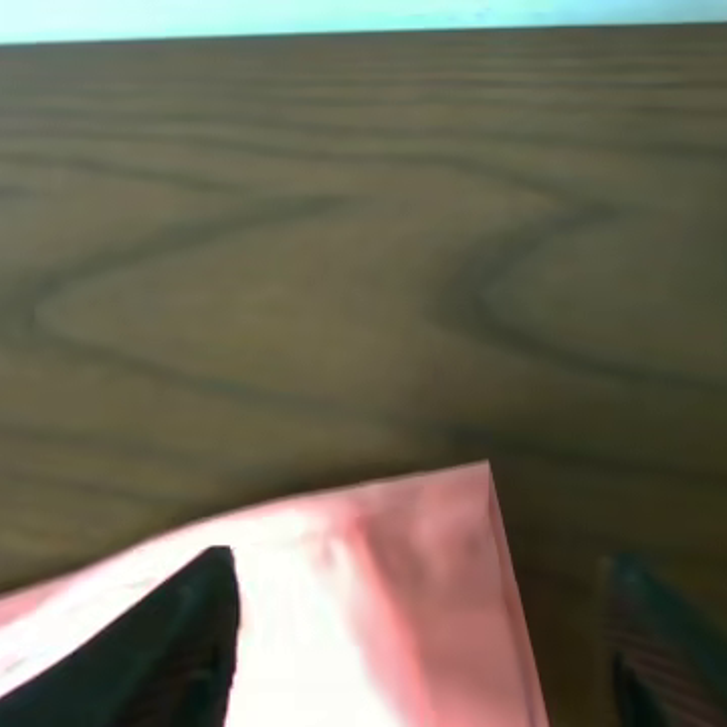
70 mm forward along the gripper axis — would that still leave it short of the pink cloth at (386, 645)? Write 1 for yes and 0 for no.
0
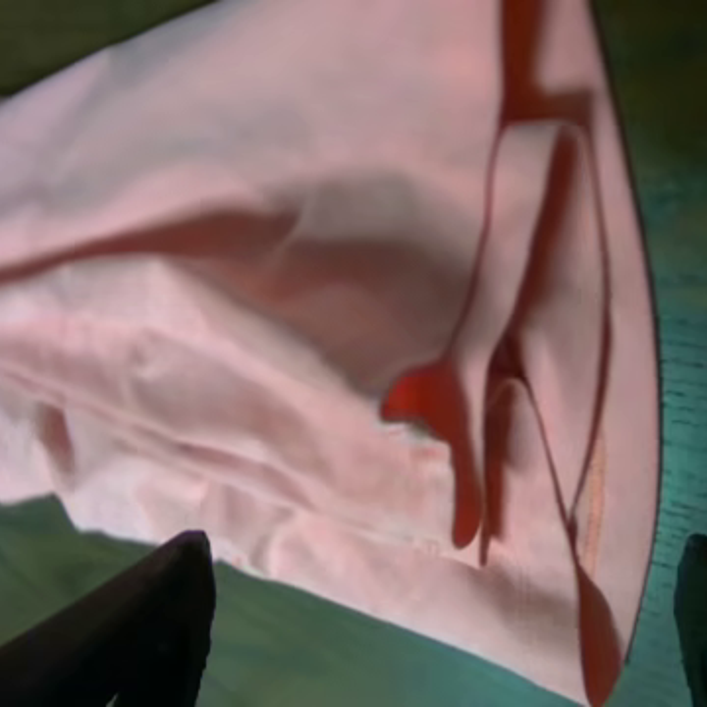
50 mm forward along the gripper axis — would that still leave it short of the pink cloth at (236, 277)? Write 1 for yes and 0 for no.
1
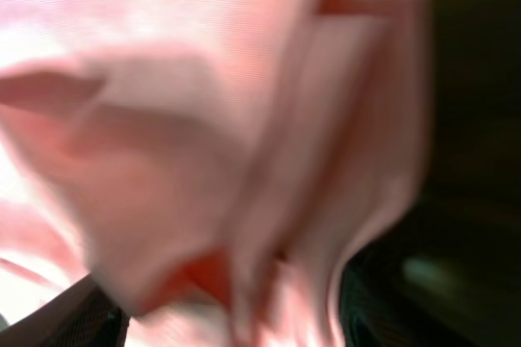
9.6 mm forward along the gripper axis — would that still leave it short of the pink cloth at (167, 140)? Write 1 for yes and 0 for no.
1
